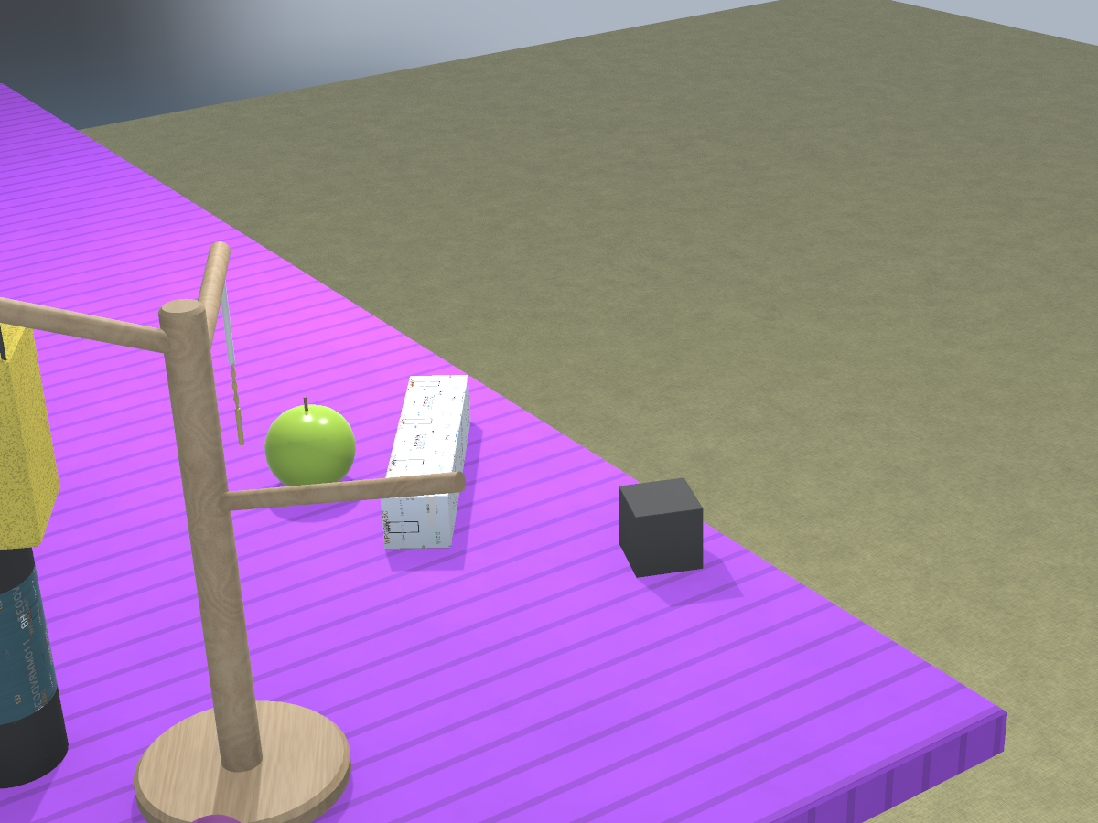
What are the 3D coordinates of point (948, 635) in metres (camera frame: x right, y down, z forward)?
(0.622, 0.348, 2.668)

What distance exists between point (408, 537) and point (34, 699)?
0.963 feet

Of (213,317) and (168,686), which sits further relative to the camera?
(168,686)

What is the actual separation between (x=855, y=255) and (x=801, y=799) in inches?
135.69

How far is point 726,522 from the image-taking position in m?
3.017

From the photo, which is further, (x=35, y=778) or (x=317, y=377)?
(x=317, y=377)

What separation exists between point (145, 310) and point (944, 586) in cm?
166.1

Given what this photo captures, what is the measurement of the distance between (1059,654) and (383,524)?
1.760 meters

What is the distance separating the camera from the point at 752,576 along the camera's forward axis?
3.543 ft

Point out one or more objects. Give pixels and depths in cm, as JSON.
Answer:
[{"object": "box", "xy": [425, 452], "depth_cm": 116.7}]

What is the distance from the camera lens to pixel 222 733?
0.883 meters

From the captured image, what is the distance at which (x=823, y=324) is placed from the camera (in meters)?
3.826

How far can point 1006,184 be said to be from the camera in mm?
4683

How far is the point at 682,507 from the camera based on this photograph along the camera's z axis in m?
1.073

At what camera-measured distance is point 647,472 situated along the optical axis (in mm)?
3202

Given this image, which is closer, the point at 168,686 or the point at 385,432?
the point at 168,686

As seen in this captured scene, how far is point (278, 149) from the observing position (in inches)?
205.75

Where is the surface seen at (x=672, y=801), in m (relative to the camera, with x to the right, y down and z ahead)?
(0.063, 0.200, 0.880)
